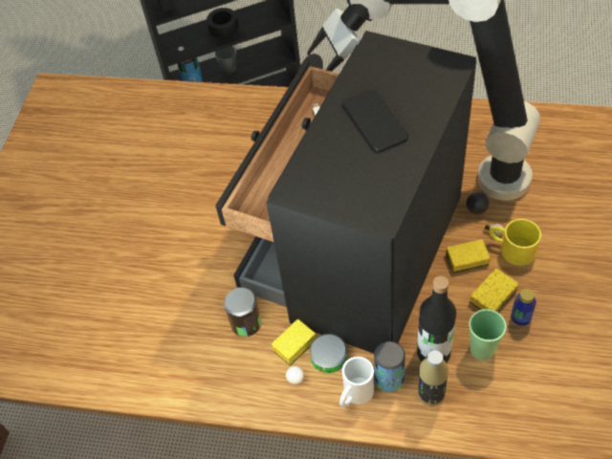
Prompt: Work out how long the sponge near <468, 255> is. Tell me briefly.
Response: My estimate is 0.09 m.

Prompt: What's the sponge near <468, 255>'s width? Tell me briefly.
Response: Roughly 0.07 m.

